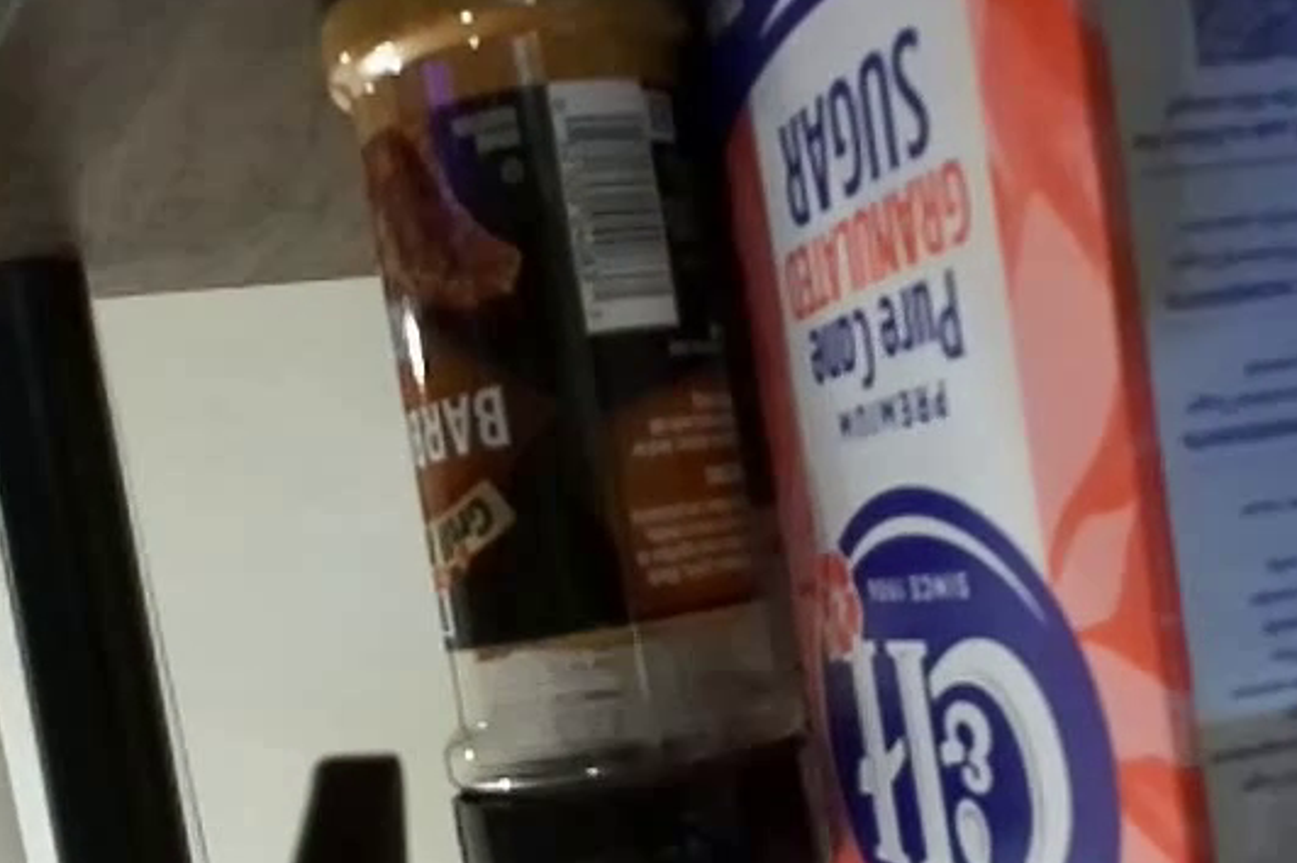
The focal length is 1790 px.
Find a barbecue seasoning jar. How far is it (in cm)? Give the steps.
Pixel: (625, 756)
Edges: (414, 461), (733, 406)
Span in the image = √((733 - 414)² + (461 - 406)²) = 324 px
True span ≈ 4.6 cm
Distance from the camera = focal length × true span / span in the image = 1790 × 4.6 / 324 = 25.4 cm
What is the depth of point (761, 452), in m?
0.251
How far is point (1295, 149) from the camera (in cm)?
17.9
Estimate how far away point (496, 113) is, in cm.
24.4
